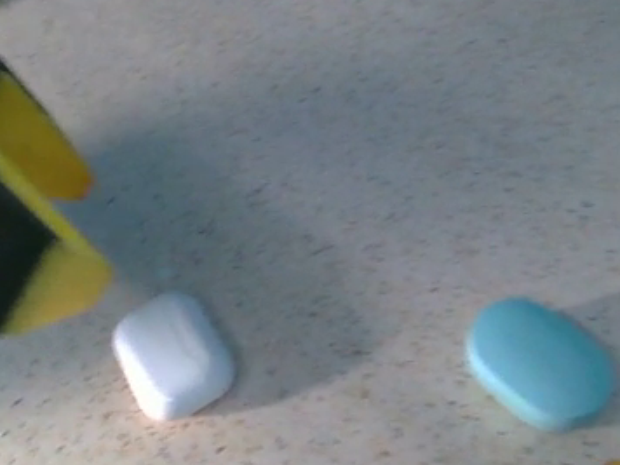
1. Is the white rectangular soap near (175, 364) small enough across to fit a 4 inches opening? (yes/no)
Yes.
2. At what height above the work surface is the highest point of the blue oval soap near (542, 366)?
~1.0 inches.
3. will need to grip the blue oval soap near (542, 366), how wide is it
~2.3 inches.
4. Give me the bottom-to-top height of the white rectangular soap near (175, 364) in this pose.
~0.8 inches.
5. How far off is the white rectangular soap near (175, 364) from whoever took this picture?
~11.9 inches.
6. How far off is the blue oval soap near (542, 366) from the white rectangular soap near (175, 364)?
~6.1 inches.
